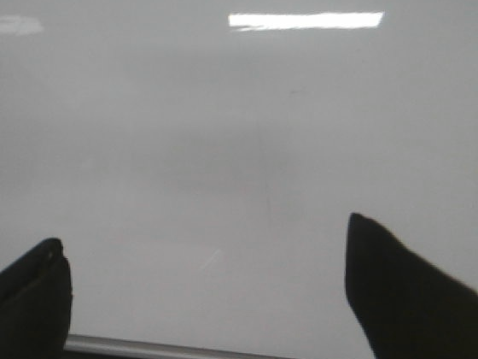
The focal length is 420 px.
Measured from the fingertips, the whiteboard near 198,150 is 23.1 centimeters away.
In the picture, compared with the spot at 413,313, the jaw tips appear higher.
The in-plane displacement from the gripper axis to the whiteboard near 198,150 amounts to 0.8 centimeters to the left and 5.1 centimeters down.
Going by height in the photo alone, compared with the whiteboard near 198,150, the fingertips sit lower.
